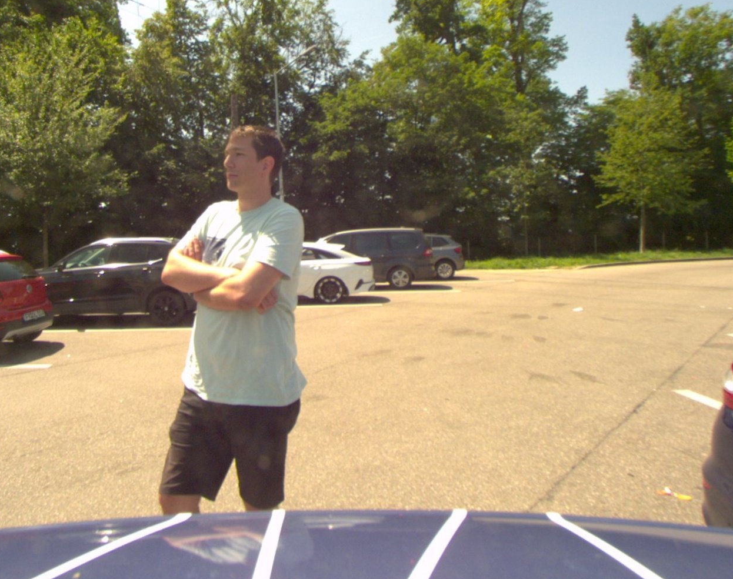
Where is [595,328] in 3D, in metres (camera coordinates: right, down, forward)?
(3.62, 0.60, 9.61)

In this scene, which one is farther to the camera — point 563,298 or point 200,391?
point 563,298

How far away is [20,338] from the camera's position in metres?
6.65

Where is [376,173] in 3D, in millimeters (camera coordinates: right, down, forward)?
(348, -6108, 28062)

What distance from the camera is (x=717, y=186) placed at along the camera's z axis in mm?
42921

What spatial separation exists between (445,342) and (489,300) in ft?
18.2

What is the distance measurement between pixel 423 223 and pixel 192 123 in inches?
552

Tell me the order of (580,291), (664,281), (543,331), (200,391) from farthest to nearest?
(664,281) > (580,291) > (543,331) > (200,391)

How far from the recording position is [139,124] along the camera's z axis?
23.2 metres

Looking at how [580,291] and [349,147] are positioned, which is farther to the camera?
[349,147]

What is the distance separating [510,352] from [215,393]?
6546 mm

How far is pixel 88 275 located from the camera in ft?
28.8

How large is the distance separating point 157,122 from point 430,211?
51.6ft

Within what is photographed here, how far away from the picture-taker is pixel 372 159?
3190 cm

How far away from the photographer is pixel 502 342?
8.50 metres

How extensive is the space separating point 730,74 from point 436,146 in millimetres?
30907

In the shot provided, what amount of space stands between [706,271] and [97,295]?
67.3ft

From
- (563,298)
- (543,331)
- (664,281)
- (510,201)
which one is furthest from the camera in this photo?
(510,201)

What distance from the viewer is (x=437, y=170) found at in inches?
1168

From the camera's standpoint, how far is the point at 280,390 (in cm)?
184

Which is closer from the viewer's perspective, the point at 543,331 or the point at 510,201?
the point at 543,331

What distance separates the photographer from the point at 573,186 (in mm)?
39151

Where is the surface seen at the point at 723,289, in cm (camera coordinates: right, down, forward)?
(888, -9, 1546)
